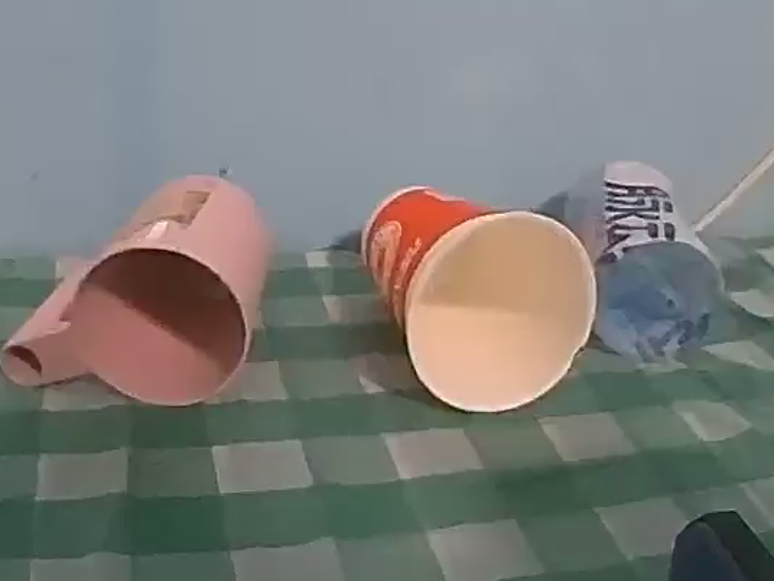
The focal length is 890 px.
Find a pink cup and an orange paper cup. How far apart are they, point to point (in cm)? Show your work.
Pink cup: at (161, 308), depth ~ 40.2 cm
Orange paper cup: at (490, 295), depth ~ 39.2 cm
Gap in the image plane ~ 14.9 cm
Depth gap = 40.2 - 39.2 = 1.0 cm
Distance = sqrt(gap in the image plane**2 + depth gap**2) = sqrt(14.9**2 + 1.0**2) = 14.9 cm
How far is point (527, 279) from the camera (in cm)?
38.2
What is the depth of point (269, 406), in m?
0.376
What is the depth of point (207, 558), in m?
0.293
